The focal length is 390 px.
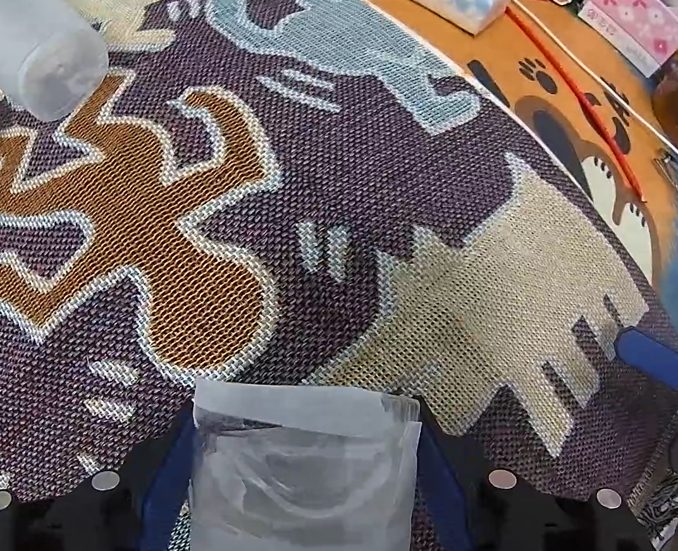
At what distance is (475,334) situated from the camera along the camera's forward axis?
0.166 meters

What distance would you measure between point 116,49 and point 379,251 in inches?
8.04

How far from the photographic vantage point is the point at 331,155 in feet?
0.600

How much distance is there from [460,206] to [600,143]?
0.191 meters

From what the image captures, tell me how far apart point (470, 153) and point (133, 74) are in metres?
0.196

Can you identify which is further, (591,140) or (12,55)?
(591,140)

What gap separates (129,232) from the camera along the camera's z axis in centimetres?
15.1

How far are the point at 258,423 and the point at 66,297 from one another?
0.114 m

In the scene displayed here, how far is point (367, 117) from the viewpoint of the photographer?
0.640 ft

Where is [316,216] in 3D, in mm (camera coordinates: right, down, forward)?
(-10, -26, 170)

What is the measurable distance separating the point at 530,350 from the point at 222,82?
0.210 meters

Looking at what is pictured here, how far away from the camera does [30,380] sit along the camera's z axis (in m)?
0.120

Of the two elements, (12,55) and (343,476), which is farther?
(12,55)

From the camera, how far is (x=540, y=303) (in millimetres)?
180

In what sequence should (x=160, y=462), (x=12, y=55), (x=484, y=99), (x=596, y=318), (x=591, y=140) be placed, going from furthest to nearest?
(x=591, y=140)
(x=484, y=99)
(x=596, y=318)
(x=12, y=55)
(x=160, y=462)

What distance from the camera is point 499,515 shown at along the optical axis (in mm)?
65

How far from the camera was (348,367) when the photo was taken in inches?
5.94

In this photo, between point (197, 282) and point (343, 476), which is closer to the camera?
point (343, 476)

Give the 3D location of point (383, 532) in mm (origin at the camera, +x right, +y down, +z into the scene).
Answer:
(14, 69, 88)

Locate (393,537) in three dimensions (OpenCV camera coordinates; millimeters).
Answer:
(17, 71, 88)

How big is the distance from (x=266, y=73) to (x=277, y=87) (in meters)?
0.014

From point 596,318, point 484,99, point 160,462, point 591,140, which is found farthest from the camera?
point 591,140

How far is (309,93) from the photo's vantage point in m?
0.194
